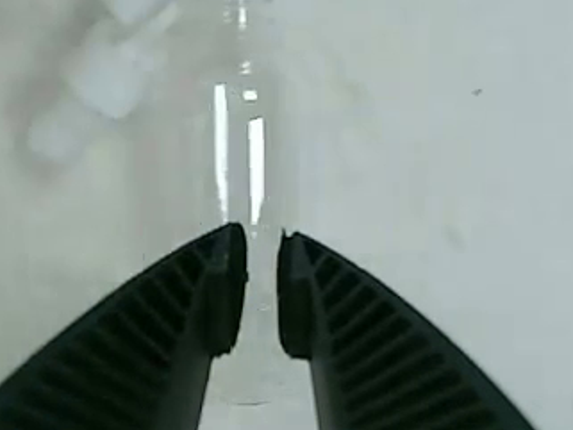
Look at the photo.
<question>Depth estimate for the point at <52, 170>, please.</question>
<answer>23.4 cm.</answer>
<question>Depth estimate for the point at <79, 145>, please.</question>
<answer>23.1 cm.</answer>
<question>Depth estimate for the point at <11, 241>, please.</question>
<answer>24.1 cm.</answer>
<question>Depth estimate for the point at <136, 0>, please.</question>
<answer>21.8 cm.</answer>
